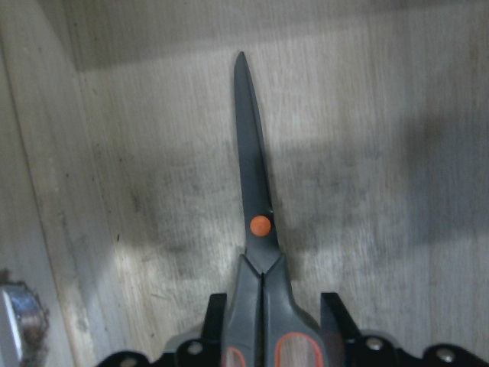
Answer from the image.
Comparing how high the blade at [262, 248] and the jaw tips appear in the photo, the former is higher.
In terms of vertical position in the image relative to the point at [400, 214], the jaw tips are further down.
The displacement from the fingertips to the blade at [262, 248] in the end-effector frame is 0 centimeters to the left, 3 centimeters up and 1 centimeter forward.
